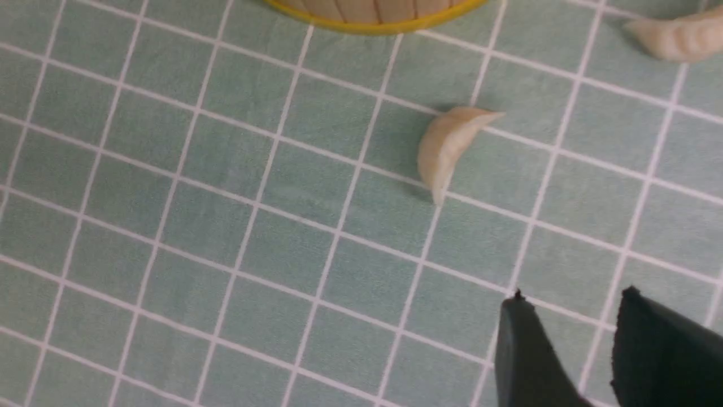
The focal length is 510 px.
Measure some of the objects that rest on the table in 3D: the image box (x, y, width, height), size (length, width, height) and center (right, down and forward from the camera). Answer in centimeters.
1. garlic clove: [417, 107, 87, 99]; [5.3, 2.6, 2.9]; [4.4, -2.9, 26.2] cm

